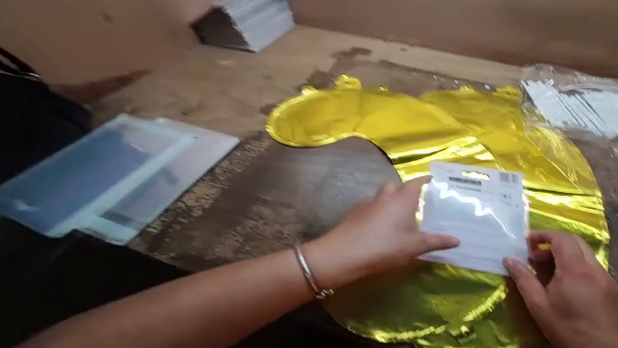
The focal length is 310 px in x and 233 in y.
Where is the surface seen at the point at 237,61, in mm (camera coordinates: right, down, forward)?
(-132, -273, 586)

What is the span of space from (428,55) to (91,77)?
0.568 meters

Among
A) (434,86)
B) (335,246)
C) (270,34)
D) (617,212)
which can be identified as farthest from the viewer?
(270,34)

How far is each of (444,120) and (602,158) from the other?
226 millimetres

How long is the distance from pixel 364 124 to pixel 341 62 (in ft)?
0.671

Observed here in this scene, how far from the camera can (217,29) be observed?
60.3 centimetres

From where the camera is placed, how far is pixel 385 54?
0.540 m

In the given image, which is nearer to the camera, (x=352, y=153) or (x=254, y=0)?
(x=352, y=153)

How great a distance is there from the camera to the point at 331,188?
39.9 cm

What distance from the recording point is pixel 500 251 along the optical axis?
314 mm

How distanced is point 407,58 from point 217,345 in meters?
0.557

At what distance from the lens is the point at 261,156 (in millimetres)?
449

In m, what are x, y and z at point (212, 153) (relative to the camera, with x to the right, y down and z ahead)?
(-0.122, -0.039, 0.452)

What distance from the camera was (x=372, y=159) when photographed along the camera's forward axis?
0.411 meters

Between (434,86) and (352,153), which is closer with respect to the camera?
(352,153)

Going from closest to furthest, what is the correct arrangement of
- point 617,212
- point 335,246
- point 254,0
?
point 335,246 < point 617,212 < point 254,0

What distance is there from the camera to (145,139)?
0.481m

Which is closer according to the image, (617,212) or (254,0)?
(617,212)

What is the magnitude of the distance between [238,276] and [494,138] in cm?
36.8

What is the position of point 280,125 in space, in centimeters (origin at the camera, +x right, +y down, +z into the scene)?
(-4.0, -9.4, 47.1)

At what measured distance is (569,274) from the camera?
9.31 inches

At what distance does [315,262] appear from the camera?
0.827ft

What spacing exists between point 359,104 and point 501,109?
224 mm
